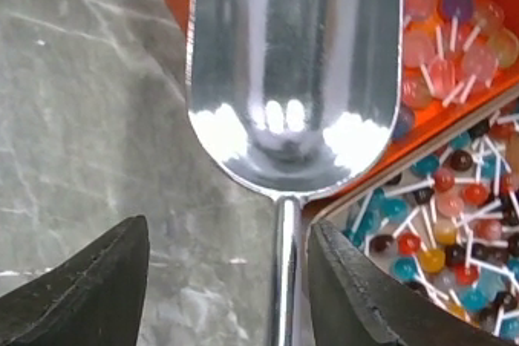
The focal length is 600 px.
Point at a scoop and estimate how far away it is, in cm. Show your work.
Pixel: (293, 51)
Opposite edges: (208, 153), (378, 157)
Size in pixels = √((378 − 208)² + (157 − 153)²) = 170 px
Actual size ≈ 4.9 cm
Distance from the camera = focal length × actual size / size in pixels = 600 × 4.9 / 170 = 17.3 cm
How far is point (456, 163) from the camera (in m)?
0.360
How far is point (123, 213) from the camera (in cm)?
33.4
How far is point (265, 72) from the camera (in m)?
0.180
